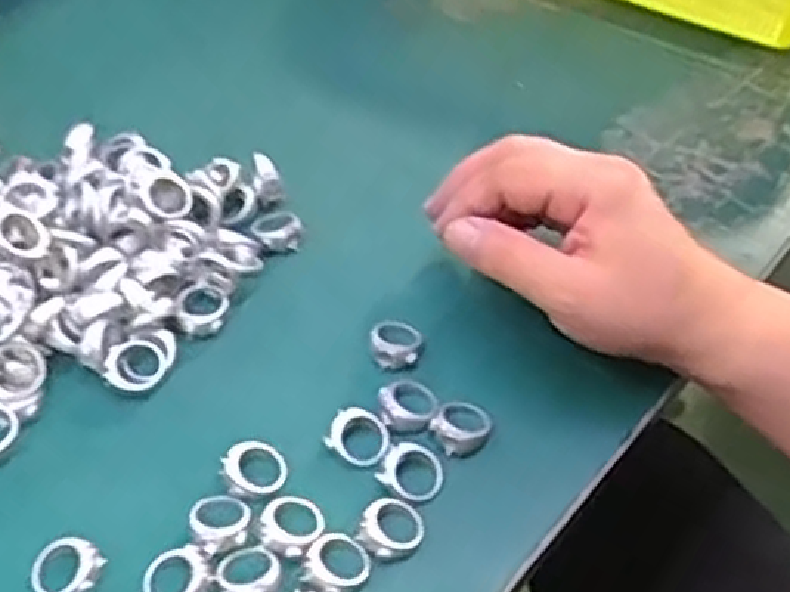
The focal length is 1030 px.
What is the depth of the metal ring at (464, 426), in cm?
39.4
